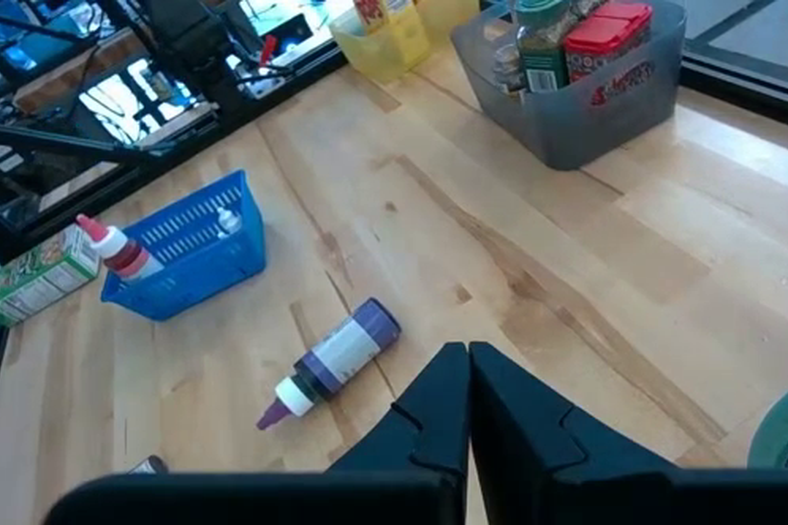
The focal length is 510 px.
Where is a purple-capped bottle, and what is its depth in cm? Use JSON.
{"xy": [364, 334], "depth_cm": 36.0}
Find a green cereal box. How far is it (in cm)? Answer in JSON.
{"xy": [56, 268], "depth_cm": 58.3}
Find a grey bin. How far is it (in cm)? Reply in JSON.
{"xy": [568, 128], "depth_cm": 40.3}
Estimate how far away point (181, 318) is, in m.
0.498
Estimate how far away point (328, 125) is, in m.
0.653
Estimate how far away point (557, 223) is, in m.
0.405
